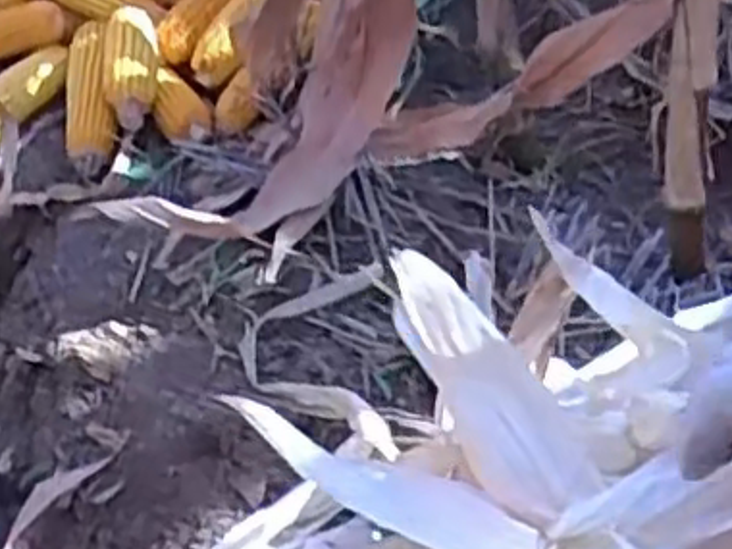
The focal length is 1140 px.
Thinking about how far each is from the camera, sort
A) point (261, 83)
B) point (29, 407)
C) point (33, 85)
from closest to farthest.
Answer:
point (29, 407), point (261, 83), point (33, 85)

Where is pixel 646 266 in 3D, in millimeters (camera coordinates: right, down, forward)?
(243, -7, 982)

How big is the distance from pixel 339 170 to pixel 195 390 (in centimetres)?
27.4

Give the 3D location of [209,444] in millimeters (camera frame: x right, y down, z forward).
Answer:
(-126, 136, 923)

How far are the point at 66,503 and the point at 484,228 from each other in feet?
1.441

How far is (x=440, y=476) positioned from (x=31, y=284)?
1.845 feet

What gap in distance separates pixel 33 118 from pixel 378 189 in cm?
43.5

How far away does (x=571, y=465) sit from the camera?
654mm

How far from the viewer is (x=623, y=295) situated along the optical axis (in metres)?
0.728

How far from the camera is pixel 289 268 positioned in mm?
1060

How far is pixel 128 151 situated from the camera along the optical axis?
1.169m

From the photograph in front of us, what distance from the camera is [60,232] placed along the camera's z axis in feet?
3.686

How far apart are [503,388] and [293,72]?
2.086ft

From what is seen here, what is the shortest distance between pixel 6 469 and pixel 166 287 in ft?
0.692

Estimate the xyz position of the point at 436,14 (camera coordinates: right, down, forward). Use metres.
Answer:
(0.090, -0.334, 1.447)

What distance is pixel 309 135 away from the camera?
1120 mm

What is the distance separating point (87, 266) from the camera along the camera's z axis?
1.100m

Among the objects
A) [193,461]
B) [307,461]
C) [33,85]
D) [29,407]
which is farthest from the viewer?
[33,85]

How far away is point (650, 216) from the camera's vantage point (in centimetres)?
108.1

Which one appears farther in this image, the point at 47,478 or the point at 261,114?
the point at 261,114

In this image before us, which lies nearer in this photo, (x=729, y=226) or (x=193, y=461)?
(x=193, y=461)

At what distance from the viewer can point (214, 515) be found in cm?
87.0
